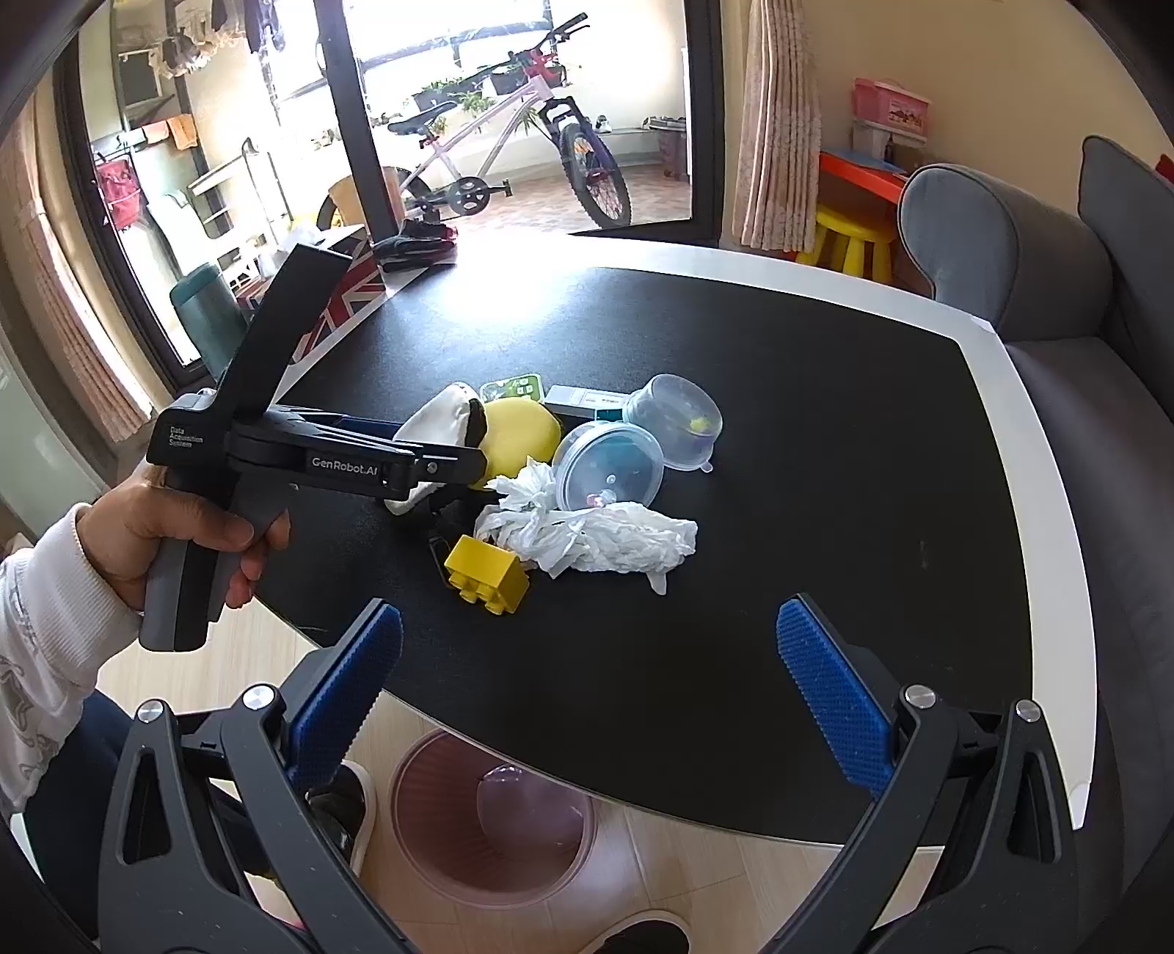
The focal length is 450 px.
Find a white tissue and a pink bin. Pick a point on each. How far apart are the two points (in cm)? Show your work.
White tissue: pixel (625, 538), depth ≈ 19.9 cm
Pink bin: pixel (491, 833), depth ≈ 45.6 cm
Gap across the image ≈ 47.5 cm
Depth gap = 45.6 - 19.9 = 25.7 cm
Straight-line distance = sqrt(gap across the image^2 + depth gap^2) = sqrt(47.5^2 + 25.7^2) = 54.0 cm
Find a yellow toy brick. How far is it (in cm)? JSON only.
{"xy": [483, 571], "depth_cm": 20.1}
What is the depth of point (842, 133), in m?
0.977
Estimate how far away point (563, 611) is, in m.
0.217
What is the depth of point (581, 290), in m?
0.431
